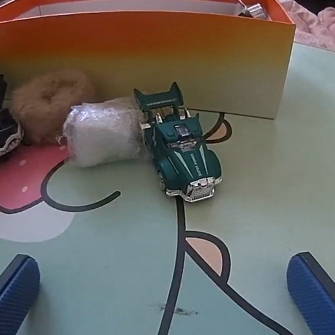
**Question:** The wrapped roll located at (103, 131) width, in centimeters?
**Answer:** Around 4.6 cm.

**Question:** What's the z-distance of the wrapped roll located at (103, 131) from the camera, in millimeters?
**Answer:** Around 171 mm.

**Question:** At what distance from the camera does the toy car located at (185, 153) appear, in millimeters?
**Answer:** Around 162 mm.

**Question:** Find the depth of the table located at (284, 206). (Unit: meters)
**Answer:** Around 0.161 m.

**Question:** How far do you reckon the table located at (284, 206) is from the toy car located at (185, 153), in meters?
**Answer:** Around 0.066 m.

